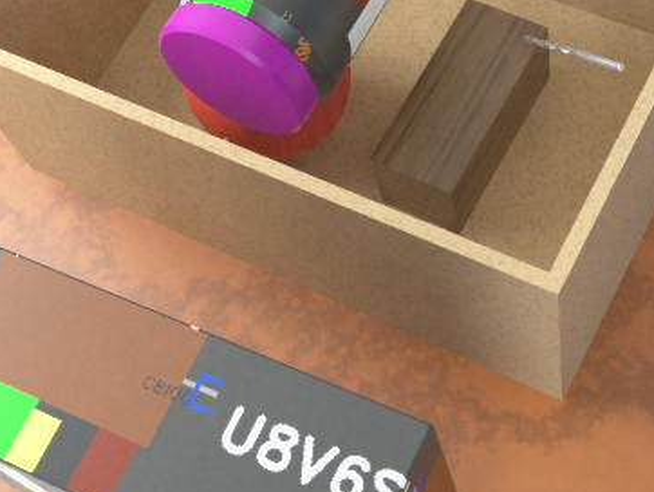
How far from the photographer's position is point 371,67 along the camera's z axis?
0.65 m

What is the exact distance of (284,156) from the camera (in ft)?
1.98

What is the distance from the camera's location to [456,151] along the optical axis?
1.878ft

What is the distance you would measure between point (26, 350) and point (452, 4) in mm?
351

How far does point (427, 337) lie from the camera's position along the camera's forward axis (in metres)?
0.58

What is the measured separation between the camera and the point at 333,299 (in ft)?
1.97

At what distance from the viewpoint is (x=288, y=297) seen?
0.61 metres

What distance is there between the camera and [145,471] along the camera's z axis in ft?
1.19

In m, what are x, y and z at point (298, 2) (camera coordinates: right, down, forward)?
(-0.011, -0.095, 0.499)

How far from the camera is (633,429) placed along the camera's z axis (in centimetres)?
54.7

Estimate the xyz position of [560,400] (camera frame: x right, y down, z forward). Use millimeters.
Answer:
(105, 69, 558)

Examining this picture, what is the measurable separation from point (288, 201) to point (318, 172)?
0.393 feet
